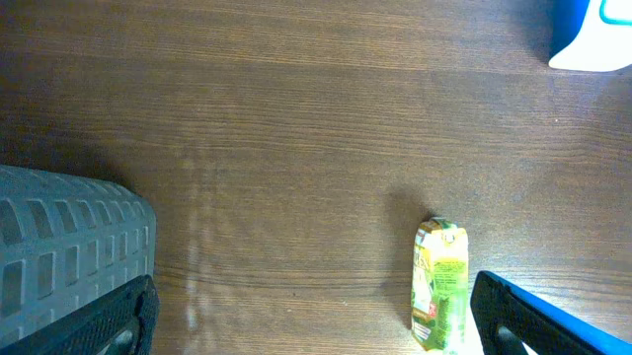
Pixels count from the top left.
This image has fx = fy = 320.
In the gripper's forward direction, the gap from the tips to the yellow packet measures 181 mm.
The horizontal offset in the image from the tool tip to the yellow packet is 125 mm right.
